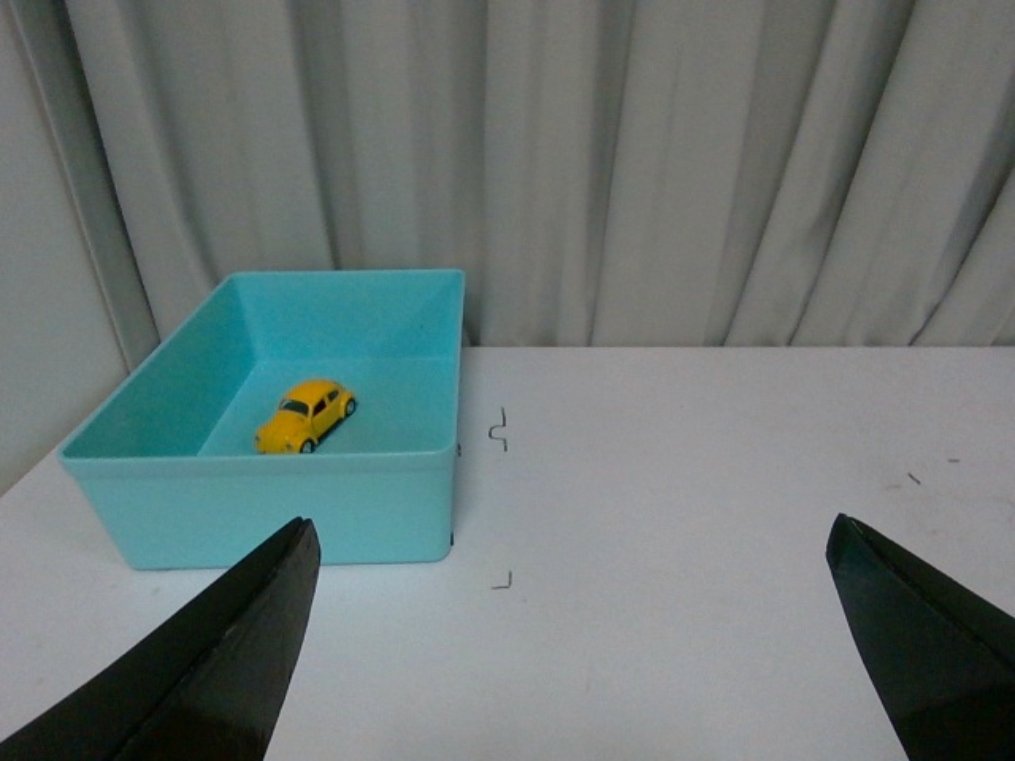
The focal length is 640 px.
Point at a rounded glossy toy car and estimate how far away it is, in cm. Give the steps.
Position in the image: (314, 405)
Opposite edges: (282, 397), (322, 438)
Apparent size = √((322 - 282)² + (438 - 397)²) = 57 px
Real size ≈ 4.6 cm
Depth = focal length · real size / apparent size = 640 · 4.6 / 57 = 51.6 cm
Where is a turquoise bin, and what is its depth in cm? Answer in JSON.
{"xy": [135, 443], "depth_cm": 43.6}
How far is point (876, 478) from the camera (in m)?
0.521
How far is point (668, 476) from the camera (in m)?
0.517
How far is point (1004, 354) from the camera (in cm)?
71.6
